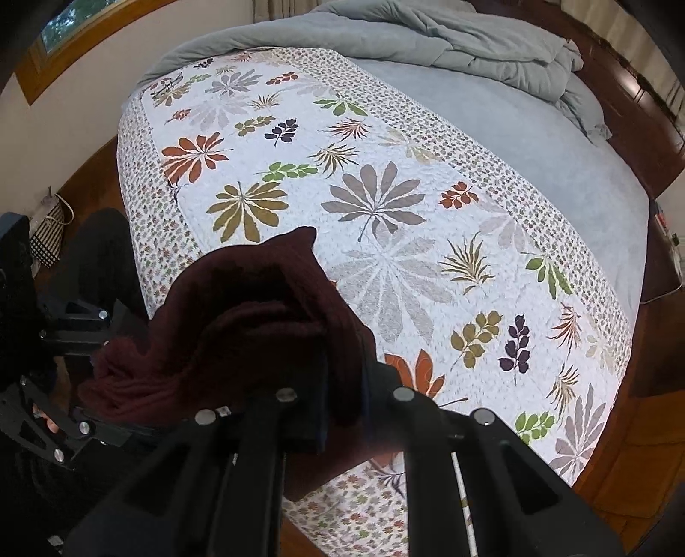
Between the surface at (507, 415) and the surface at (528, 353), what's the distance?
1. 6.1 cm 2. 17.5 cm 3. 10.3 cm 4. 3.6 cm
3
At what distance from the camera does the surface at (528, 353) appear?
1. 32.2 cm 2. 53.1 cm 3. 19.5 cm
1
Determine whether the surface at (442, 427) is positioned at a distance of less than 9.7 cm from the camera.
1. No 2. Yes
2
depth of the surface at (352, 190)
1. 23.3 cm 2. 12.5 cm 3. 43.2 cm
3
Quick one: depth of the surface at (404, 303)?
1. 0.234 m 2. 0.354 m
2
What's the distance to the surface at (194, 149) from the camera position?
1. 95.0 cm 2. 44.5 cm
2
